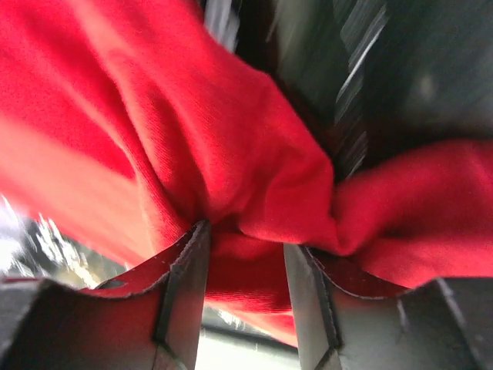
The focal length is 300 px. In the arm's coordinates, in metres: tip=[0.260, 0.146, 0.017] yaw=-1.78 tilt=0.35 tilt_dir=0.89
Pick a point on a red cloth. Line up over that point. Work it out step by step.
Red cloth: pixel (139, 132)
Going straight down, the gripper lands at: (246, 227)
Offset right in the picture ≈ -0.038 m
Offset up in the picture ≈ 0.052 m
Picture right, in the arm's axes = (cos(yaw), sin(yaw)) = (cos(-1.78), sin(-1.78)) = (-0.208, -0.978)
Picture up, in the arm's axes = (-sin(yaw), cos(yaw)) = (0.978, -0.208)
Move = offset right × picture right + offset up × picture up = -0.038 × (-0.208, -0.978) + 0.052 × (0.978, -0.208) = (0.059, 0.026) m
Goal = tip + move = (0.260, 0.146) + (0.059, 0.026) = (0.319, 0.172) m
Distance to move = √(0.059² + 0.026²) = 0.064 m
Lined up already (within 0.02 m)? 0.064 ≥ 0.02, so no
